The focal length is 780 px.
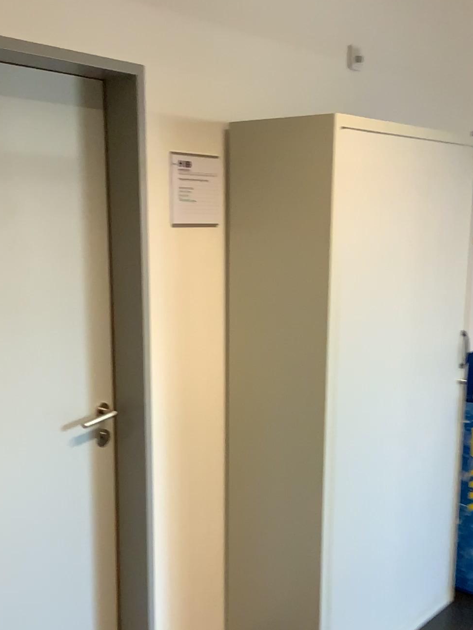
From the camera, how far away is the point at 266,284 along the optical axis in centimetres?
246

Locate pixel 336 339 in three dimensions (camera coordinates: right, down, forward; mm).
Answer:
(301, 73, 2343)

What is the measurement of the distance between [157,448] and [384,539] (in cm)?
92

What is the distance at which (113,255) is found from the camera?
235 centimetres

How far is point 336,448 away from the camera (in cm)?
239

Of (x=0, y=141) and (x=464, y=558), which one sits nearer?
(x=0, y=141)

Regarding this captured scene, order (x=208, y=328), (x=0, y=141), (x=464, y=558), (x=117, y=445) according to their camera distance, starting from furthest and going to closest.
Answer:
(x=464, y=558) > (x=208, y=328) > (x=117, y=445) > (x=0, y=141)

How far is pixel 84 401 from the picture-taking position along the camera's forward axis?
234 centimetres

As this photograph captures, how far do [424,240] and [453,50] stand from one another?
140 centimetres

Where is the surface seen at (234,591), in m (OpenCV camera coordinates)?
(-0.01, 0.98, 2.70)

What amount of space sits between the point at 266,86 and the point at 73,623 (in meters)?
1.86

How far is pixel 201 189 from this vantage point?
249cm

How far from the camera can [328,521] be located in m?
2.41

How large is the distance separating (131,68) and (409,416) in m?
1.52

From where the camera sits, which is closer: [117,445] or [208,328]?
[117,445]

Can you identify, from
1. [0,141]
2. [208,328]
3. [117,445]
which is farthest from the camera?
[208,328]

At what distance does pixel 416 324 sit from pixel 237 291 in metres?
0.70

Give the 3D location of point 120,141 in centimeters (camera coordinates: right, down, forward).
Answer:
(-34, -50, 229)

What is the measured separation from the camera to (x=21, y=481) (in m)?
2.18

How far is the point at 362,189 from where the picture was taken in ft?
7.87

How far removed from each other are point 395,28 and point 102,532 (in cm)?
231

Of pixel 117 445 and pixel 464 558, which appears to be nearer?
pixel 117 445

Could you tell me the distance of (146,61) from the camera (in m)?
2.24
